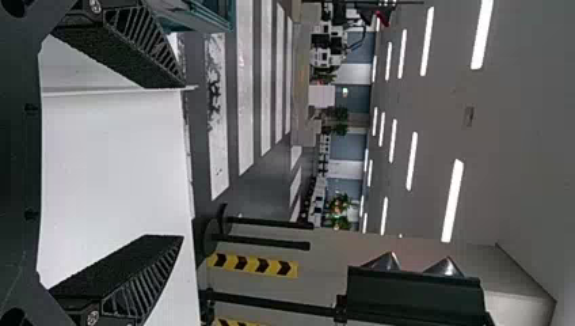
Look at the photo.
Input: depth from camera for the point at column 213, row 303
Options: 5.28 m | 2.58 m | 1.26 m | 10.79 m
Output: 2.58 m
Input: How far back from the lens is the point at column 261, row 79?
Options: 5.83 m | 3.88 m
Output: 3.88 m
Input: Which is more close to camera, the point at column 497, row 16 or the point at column 240, row 249?
Options: the point at column 240, row 249 | the point at column 497, row 16
Output: the point at column 240, row 249
Input: In terms of depth, which comes first from the camera: the point at column 294, row 155 or the point at column 277, row 40?
Options: the point at column 277, row 40 | the point at column 294, row 155
Output: the point at column 277, row 40
